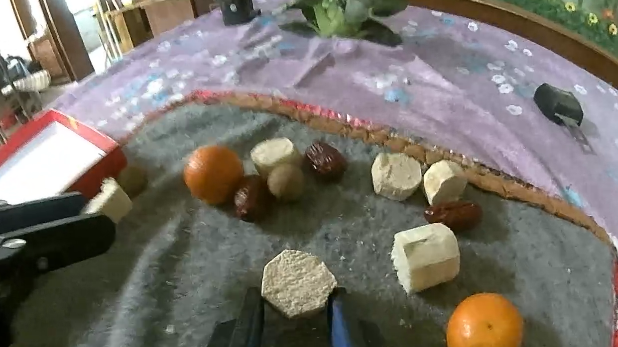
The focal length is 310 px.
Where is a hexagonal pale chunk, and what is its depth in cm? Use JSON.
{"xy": [299, 285], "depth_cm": 11.7}
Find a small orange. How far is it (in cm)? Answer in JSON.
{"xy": [484, 330], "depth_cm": 9.3}
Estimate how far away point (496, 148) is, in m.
0.182
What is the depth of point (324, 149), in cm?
17.6
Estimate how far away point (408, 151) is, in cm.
18.3
